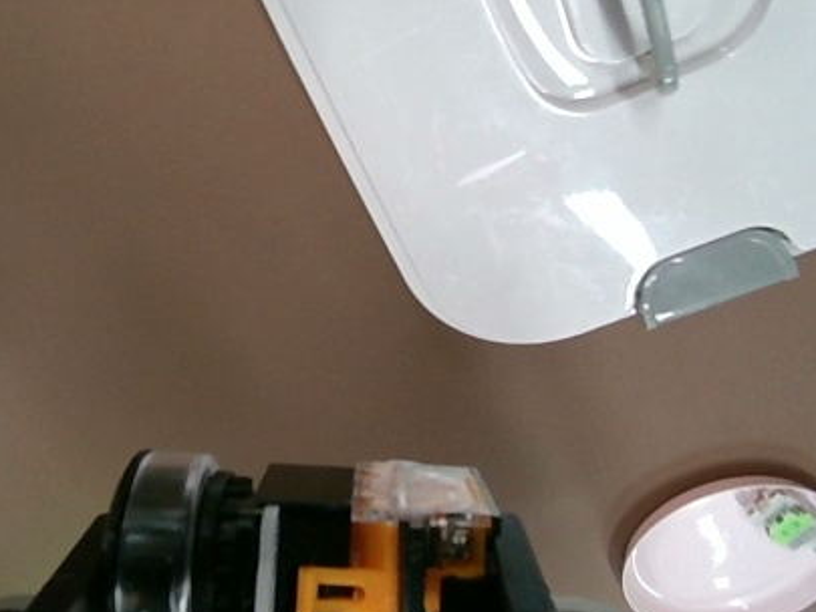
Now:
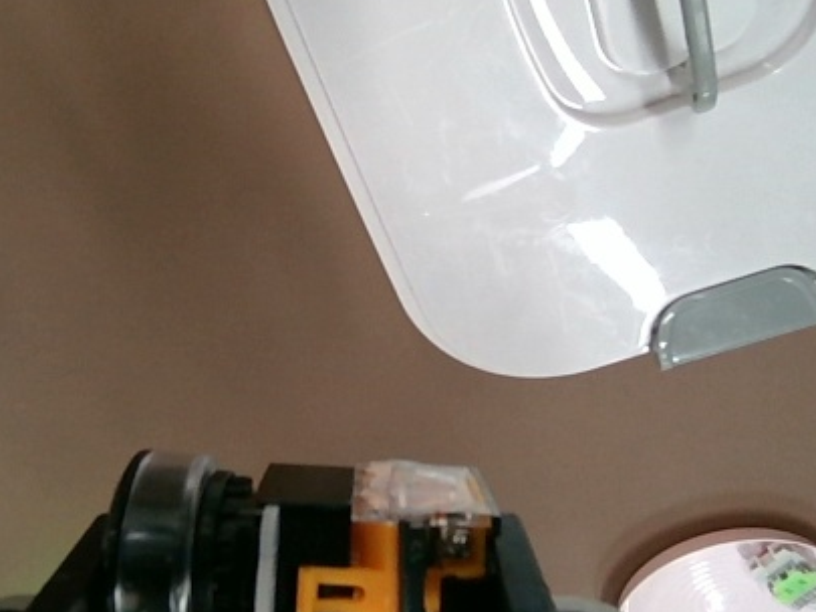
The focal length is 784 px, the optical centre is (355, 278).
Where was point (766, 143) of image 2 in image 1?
[728, 118]
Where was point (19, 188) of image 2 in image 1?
[37, 196]
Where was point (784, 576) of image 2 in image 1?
[780, 520]
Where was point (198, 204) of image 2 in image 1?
[207, 201]
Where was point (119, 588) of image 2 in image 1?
on the gripper
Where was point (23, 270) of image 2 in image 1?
[45, 274]
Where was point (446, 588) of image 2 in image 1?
moved
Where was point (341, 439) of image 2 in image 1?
[354, 415]
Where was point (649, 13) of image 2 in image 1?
[615, 8]
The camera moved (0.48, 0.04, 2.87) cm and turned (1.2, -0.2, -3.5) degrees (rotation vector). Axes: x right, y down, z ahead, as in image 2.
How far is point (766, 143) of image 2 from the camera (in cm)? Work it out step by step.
Same point in image 1: (728, 118)
Lens distortion: small
Corrected for the turn = (728, 118) rotated by (-1.2, 0.2, 3.5) degrees = (739, 158)
Parallax in x = 739 − 766 = -27 px
Pixels from centre = 739 − 355 = 384 px
Depth = (focal length × move right − pixels from centre × move ahead) / parallax = (784 × 0.48 − 384 × 2.87) / (-27) = (376.32 − 1102.08) / (-27) = -725.76 / (-27) = 26.9 cm
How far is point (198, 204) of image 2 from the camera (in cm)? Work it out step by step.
Same point in image 1: (207, 201)
Lens distortion: small
Corrected for the turn = (207, 201) rotated by (-1.2, 0.2, 3.5) degrees = (215, 209)
Parallax in x = 215 − 198 = 17 px
Pixels from centre = 215 − 355 = -140 px
Depth = (focal length × move right − pixels from centre × move ahead) / parallax = (784 × 0.48 − (-140) × 2.87) / 17 = (376.32 − (-401.8)) / 17 = 778.12 / 17 = 45.8 cm
